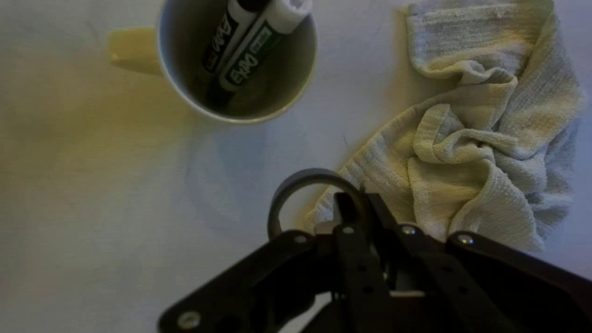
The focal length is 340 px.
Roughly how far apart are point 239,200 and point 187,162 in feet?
0.173

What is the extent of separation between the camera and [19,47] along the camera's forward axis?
0.246 m

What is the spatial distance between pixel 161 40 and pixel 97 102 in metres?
0.130

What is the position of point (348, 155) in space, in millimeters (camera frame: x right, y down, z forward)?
(47, -10, 305)

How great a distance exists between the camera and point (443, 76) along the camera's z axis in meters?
0.301

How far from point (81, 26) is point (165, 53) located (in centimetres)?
13.3

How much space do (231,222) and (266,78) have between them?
0.122 metres

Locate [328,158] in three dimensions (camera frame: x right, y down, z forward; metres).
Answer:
(0.029, -0.007, 0.302)

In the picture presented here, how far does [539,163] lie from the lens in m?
0.303

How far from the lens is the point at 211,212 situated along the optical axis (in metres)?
0.286

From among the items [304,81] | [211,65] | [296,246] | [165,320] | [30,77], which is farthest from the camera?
[30,77]

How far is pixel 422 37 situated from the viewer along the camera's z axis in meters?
0.306

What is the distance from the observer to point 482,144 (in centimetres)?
29.6

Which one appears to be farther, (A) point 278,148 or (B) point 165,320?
(A) point 278,148

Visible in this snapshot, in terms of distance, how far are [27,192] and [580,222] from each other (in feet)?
1.704

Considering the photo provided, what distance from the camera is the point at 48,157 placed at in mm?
257

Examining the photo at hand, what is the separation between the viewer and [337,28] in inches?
11.46

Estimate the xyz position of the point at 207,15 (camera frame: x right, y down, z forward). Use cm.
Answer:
(-5.5, -9.4, 21.2)

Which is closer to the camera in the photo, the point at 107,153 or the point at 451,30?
the point at 107,153

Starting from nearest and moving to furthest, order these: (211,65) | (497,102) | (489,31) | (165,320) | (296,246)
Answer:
(165,320) < (296,246) < (211,65) < (497,102) < (489,31)

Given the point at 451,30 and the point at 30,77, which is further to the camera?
the point at 451,30

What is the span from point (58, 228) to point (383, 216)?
25.1 centimetres

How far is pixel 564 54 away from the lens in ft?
1.042
